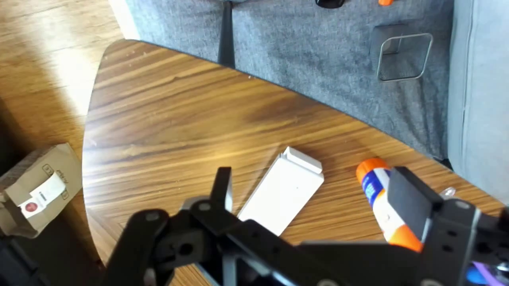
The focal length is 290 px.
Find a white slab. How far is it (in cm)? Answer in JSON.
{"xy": [284, 190], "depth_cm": 25.3}
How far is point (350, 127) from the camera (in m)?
0.24
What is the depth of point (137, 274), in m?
0.08
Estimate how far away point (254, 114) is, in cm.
23.5
